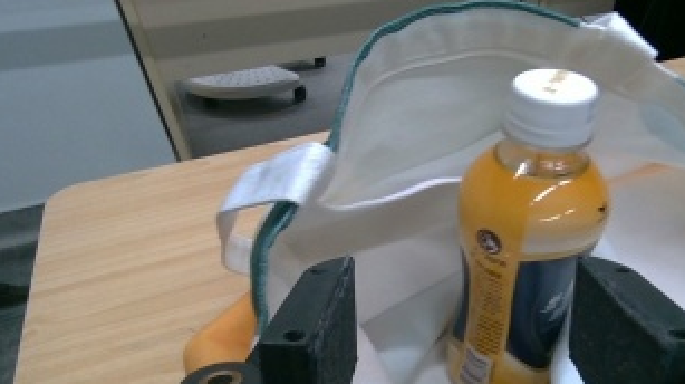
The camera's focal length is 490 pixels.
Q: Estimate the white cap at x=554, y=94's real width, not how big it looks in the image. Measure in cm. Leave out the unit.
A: 2.9
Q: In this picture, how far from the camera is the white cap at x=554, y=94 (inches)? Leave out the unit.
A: 6.3
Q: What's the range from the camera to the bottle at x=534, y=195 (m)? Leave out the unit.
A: 0.177
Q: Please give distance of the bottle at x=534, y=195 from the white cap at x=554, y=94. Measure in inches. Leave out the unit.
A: 1.4
